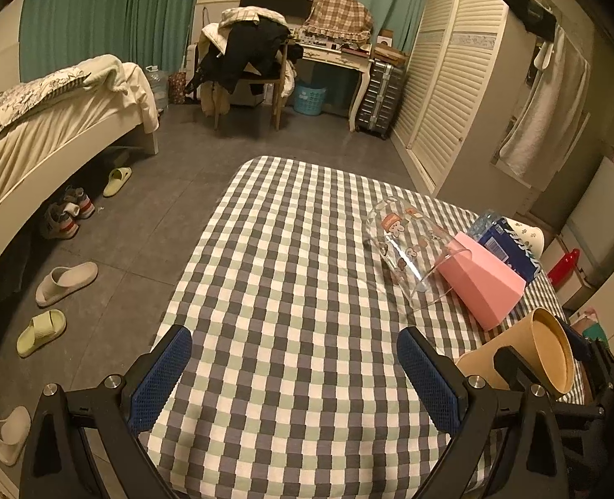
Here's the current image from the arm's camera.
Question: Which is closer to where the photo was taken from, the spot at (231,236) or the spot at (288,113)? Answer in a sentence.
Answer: When the spot at (231,236) and the spot at (288,113) are compared by distance to the camera, the closer is the spot at (231,236).

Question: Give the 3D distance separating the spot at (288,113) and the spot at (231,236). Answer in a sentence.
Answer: The 3D distance between the spot at (288,113) and the spot at (231,236) comes to 2286 mm.

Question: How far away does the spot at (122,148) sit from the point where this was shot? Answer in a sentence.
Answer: The z-distance from the camera to the spot at (122,148) is 1163 mm.

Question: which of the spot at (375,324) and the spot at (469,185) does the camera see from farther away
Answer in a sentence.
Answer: Of the pair the spot at (375,324) and the spot at (469,185), the one farther out is the spot at (469,185).

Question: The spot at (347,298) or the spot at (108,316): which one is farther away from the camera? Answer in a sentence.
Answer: Of the spot at (347,298) and the spot at (108,316), the more remote from the camera is the spot at (108,316).

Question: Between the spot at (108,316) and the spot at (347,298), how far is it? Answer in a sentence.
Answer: Taking depth into account, the spot at (347,298) and the spot at (108,316) are 780 mm apart.

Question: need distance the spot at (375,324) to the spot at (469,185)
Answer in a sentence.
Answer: The distance separating the spot at (375,324) and the spot at (469,185) is roughly 1322 mm.

